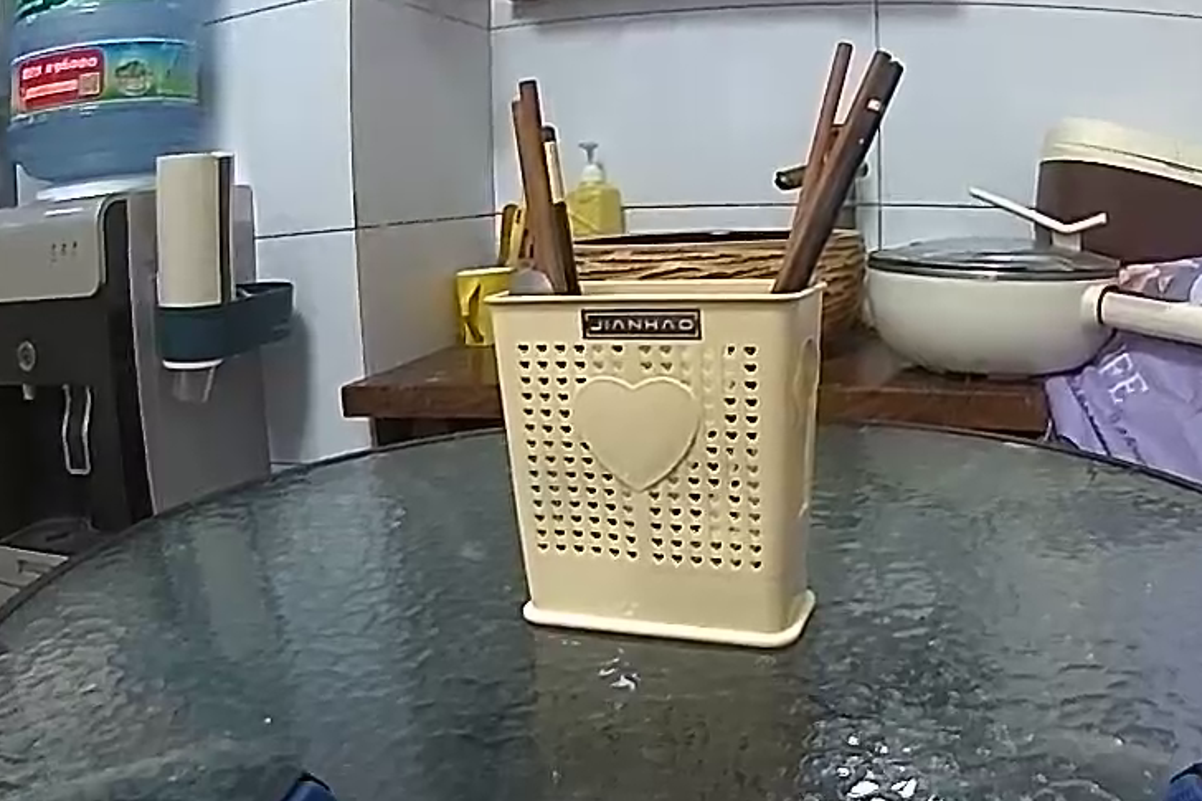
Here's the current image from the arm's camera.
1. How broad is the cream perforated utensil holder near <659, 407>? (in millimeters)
136 millimeters.
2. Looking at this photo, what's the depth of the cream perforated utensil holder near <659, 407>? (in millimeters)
427 millimeters.
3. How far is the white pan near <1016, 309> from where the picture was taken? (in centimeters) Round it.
98 centimeters.
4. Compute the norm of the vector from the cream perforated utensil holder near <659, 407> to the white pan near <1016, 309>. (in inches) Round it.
25 inches.
